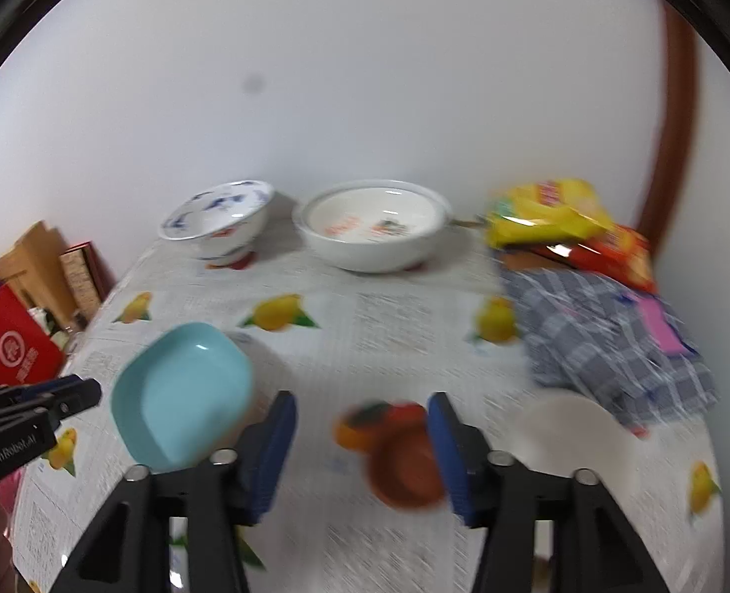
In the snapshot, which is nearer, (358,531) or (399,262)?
(358,531)

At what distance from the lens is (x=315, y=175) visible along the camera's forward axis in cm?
47.4

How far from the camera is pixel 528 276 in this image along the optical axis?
0.998ft

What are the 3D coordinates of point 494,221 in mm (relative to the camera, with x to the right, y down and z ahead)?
(176, -104, 386)

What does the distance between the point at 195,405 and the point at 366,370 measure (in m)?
0.167

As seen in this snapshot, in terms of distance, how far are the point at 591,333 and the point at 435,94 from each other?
1.240 ft

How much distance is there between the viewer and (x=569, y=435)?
182 mm

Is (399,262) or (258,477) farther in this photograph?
(399,262)

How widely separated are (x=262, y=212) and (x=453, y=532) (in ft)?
1.394

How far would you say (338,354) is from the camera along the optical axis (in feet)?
0.972

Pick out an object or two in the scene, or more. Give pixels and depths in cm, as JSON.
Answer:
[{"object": "small brown bowl", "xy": [406, 467], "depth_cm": 20.3}, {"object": "small white bowl", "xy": [578, 432], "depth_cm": 17.7}]

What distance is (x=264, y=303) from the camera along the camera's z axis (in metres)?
0.345

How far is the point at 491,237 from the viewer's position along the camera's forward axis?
1.292 ft

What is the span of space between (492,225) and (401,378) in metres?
0.252

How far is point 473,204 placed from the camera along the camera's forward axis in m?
0.478

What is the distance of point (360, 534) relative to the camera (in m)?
0.171

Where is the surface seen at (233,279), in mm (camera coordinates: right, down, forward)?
(-183, -27, 400)

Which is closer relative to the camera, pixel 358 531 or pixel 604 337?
pixel 358 531
